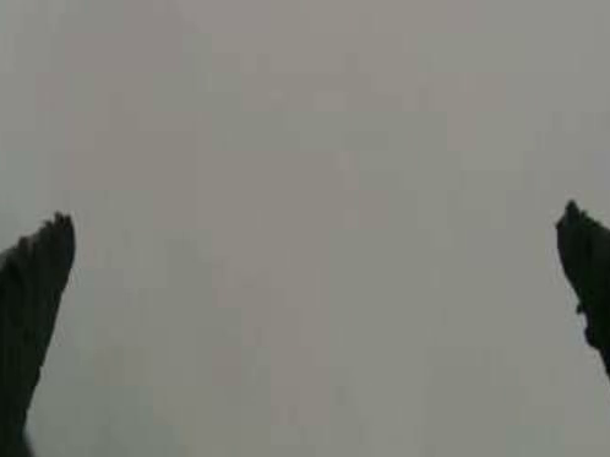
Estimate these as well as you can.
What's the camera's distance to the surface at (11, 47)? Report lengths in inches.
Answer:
21.1 inches
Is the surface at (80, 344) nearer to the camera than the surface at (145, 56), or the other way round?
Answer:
The surface at (145, 56)
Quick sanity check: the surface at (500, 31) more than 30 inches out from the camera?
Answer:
Nope
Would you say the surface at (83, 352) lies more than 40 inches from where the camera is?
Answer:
Nope
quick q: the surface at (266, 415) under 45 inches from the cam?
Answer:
Yep
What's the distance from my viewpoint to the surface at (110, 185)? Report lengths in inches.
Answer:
20.1 inches
